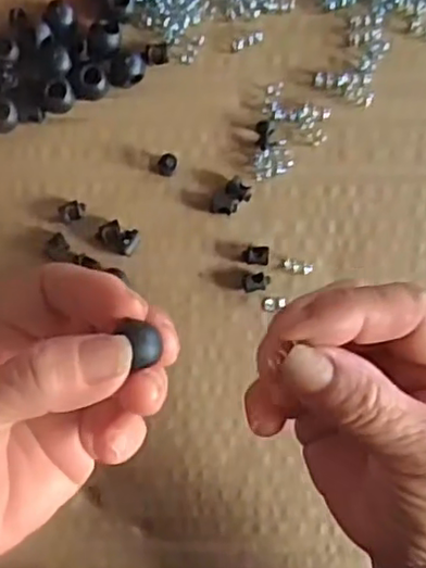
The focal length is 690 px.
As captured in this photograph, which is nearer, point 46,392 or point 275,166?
point 46,392

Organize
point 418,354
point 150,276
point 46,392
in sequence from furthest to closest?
point 150,276 → point 418,354 → point 46,392

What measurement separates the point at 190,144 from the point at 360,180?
0.081 m

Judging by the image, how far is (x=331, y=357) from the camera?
21.7cm

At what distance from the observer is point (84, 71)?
0.326 meters

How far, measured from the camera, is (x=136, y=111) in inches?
13.30

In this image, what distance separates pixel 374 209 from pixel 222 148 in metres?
0.076

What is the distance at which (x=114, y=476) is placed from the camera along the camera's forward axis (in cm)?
32.3

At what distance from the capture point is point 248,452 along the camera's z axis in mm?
325

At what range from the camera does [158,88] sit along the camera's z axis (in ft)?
1.109

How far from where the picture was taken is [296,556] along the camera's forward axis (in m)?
0.323

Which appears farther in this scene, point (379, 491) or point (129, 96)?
point (129, 96)

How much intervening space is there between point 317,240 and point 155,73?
0.352 feet

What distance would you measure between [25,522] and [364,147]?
22.8 cm

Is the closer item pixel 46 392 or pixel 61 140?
pixel 46 392

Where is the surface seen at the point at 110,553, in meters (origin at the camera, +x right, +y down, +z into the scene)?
(-0.050, 0.131, 0.317)

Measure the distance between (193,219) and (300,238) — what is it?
2.00 inches

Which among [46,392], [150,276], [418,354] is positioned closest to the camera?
[46,392]

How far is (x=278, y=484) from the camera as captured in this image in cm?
32.6

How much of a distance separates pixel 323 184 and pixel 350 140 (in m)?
0.022

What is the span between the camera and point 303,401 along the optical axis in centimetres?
22.4

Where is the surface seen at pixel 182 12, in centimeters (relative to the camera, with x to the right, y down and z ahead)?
(-1.6, -12.0, 33.8)

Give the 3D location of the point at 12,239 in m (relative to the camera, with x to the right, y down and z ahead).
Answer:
(-0.096, -0.021, 0.329)
